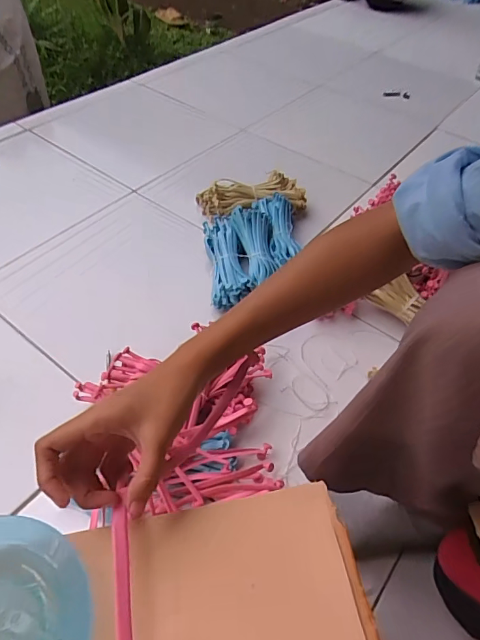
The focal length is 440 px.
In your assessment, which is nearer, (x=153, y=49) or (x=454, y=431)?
(x=454, y=431)

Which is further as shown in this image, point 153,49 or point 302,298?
point 153,49

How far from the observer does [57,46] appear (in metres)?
1.630

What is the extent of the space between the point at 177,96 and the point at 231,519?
1.236m

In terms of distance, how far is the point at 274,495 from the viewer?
0.327m

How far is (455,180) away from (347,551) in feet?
0.868

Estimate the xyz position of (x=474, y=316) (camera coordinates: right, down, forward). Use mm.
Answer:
(145, -2, 269)

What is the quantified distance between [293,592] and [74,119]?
4.118 feet

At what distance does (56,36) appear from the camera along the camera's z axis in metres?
1.590

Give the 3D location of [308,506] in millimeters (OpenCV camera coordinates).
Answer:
(51, 138, 322)

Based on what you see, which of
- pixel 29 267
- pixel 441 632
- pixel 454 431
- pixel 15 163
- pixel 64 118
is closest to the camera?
pixel 454 431

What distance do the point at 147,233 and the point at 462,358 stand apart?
76.4 cm

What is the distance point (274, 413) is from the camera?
0.636 meters

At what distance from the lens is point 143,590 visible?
285 mm

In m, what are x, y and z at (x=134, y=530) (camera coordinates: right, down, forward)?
(-0.074, 0.147, 0.304)

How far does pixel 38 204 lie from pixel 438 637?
1079 millimetres

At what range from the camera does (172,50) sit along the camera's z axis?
7.497 ft

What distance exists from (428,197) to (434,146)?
3.086 feet

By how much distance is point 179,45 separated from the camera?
235.4 cm

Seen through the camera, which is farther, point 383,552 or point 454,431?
point 383,552

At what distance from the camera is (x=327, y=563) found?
0.302 meters

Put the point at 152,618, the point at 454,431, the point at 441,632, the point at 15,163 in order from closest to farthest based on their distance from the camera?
the point at 152,618
the point at 454,431
the point at 441,632
the point at 15,163

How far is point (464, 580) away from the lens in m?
0.456
